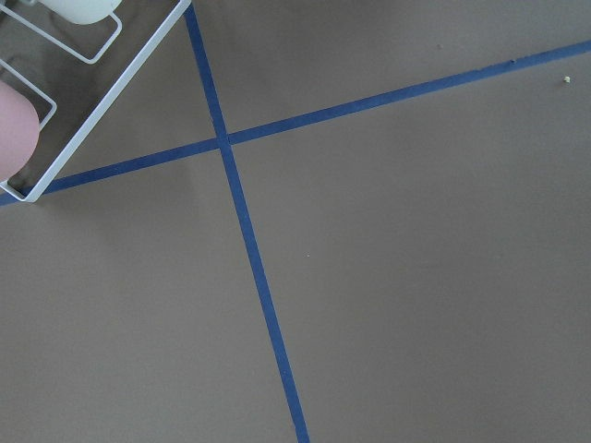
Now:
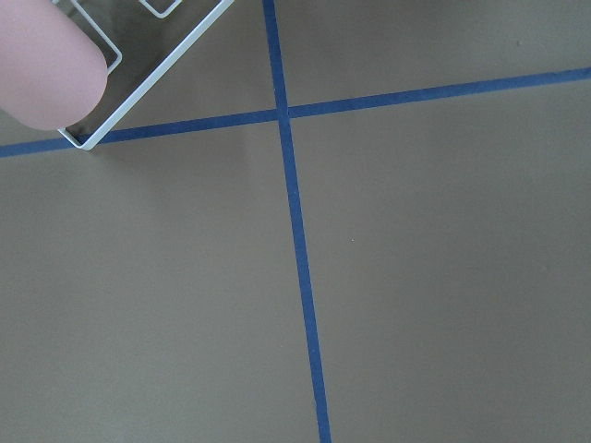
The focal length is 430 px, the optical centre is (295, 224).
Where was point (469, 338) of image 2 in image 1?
[437, 336]
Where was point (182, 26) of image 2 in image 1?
[113, 69]
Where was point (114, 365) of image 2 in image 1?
[84, 417]
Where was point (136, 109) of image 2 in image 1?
[76, 155]
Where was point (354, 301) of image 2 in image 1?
[318, 316]
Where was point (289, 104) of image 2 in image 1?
[228, 131]
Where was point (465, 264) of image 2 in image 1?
[422, 264]
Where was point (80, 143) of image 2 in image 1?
[24, 196]
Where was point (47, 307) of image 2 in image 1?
[8, 367]
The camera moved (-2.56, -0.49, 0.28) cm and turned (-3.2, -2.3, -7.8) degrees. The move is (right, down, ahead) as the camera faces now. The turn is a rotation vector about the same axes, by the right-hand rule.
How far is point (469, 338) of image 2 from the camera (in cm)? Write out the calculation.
In image 1: (437, 336)
Lens distortion: small
With the camera's turn undone = (437, 336) rotated by (3.2, 2.3, 7.8) degrees = (439, 331)
Disparity in x = 439 − 469 = -30 px
Pixels from centre = 439 − 295 = 144 px
Depth = (focal length × move right − pixels from centre × move ahead) ÷ disparity = (430 × (-2.56) − 144 × 0.28) ÷ (-30) = (-1100.8 − 40.32) ÷ (-30) = -1141.12 ÷ (-30) = 38.0 cm
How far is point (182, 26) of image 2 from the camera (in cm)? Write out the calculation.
In image 1: (113, 69)
Lens distortion: small
With the camera's turn undone = (113, 69) rotated by (3.2, 2.3, 7.8) degrees = (153, 21)
Disparity in x = 153 − 182 = -29 px
Pixels from centre = 153 − 295 = -142 px
Depth = (focal length × move right − pixels from centre × move ahead) ÷ disparity = (430 × (-2.56) − (-142) × 0.28) ÷ (-29) = (-1100.8 − (-39.76)) ÷ (-29) = -1061.04 ÷ (-29) = 36.6 cm
